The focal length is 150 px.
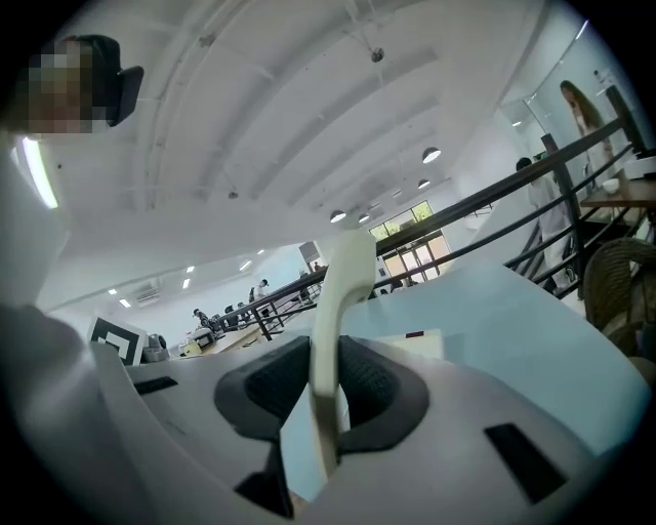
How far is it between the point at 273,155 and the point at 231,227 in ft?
6.755

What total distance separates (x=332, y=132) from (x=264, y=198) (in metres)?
2.747

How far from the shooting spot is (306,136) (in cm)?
292.6

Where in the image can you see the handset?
[337,298]

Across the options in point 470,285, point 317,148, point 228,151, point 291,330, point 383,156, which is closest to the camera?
point 470,285

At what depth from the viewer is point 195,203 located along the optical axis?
9.295ft

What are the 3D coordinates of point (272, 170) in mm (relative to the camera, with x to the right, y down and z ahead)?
(-1432, -2308, 3543)

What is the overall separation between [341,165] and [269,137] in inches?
92.47

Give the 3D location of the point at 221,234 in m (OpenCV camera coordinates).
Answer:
(-2.609, -0.640, 3.363)

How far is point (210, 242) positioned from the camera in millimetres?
3128

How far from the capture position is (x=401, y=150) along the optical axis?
13.503 ft

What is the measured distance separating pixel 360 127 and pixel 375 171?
6.991 feet

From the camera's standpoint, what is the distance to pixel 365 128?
3117 millimetres

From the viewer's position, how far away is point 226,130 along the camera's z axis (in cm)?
186.5

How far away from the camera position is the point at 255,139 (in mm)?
2432

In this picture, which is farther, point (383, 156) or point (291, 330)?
point (383, 156)

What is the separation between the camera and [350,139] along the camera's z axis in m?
3.391
